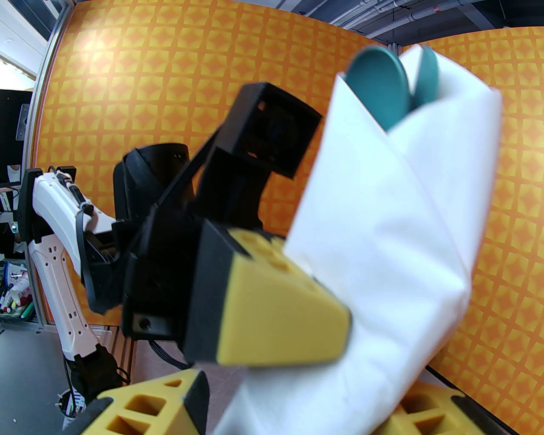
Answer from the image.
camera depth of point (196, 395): 7.5 centimeters
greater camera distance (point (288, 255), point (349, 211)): point (288, 255)
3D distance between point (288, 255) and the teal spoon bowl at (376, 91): 6.6 centimeters
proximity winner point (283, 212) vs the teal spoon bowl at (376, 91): the teal spoon bowl at (376, 91)
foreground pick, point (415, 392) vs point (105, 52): point (415, 392)
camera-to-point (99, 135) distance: 54.6 centimeters
